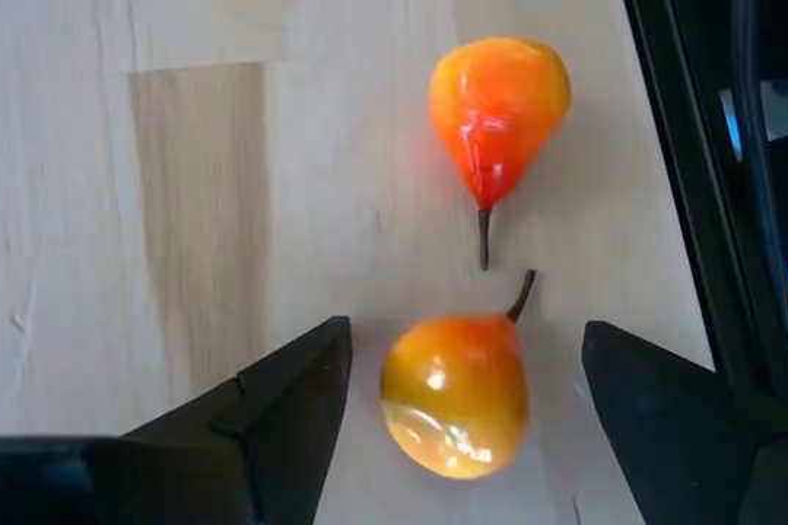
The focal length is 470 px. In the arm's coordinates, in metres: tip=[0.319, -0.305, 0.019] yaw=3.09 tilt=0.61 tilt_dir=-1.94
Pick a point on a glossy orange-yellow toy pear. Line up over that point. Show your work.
Glossy orange-yellow toy pear: at (456, 394)
Where the gripper would land: (468, 349)
Error right in the image ≈ -0.007 m
Error up in the image ≈ -0.009 m
Image right, in the arm's axes = (cos(yaw), sin(yaw)) = (cos(3.09), sin(3.09)) = (-0.999, 0.052)
Image up, in the arm's axes = (-sin(yaw), cos(yaw)) = (-0.052, -0.999)
Move = error right × image right + error up × image up = -0.007 × (-0.999, 0.052) + (-0.009) × (-0.052, -0.999) = (0.007, 0.009) m
New position = tip + move = (0.319, -0.305) + (0.007, 0.009) = (0.326, -0.296) m
Distance to move = √(0.007² + 0.009²) = 0.011 m
Already lined up (within 0.02 m)? 0.011 < 0.02, so yes
